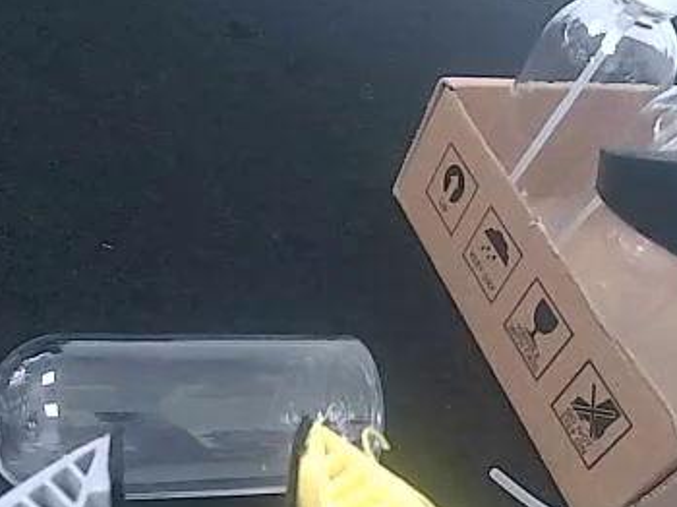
What is the depth value of the cardboard box at (544, 331)?
a) 97.2 centimeters
b) 29.2 centimeters
c) 177.4 centimeters
d) 53.2 centimeters
b
Need to know the nearer one: the spot at (57, 171) or the spot at (153, 78).
a) the spot at (57, 171)
b) the spot at (153, 78)
a
Depth ordering question: the spot at (265, 59) in front of the spot at (275, 256) relative to the camera?
a) No
b) Yes
a
What's the range from the camera to the spot at (412, 440)?
a) 7.6 centimeters
b) 14.4 centimeters
c) 27.4 centimeters
d) 52.1 centimeters
c
Determine the distance from the spot at (265, 59) to the cardboard box at (544, 331).
a) 27.4 centimeters
b) 38.9 centimeters
c) 19.3 centimeters
d) 13.6 centimeters
c
please estimate depth for the spot at (573, 153)
a) 19.1 centimeters
b) 35.0 centimeters
c) 10.4 centimeters
b
